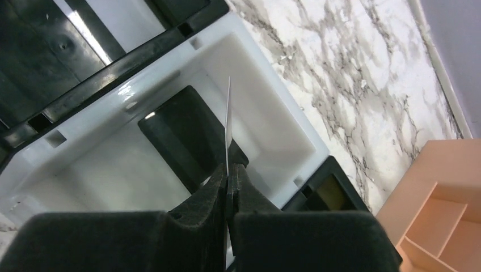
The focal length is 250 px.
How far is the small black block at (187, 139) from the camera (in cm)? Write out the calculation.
Real span ≈ 5.8 cm
Opposite edges: (164, 159), (216, 117)
Span in pixels = √((216 - 164)² + (159 - 117)²) = 67 px
Distance from the camera = focal length · real span / span in pixels = 250 · 5.8 / 67 = 21.6 cm
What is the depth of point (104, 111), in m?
0.125
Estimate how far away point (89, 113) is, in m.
0.122
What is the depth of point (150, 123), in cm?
20.2
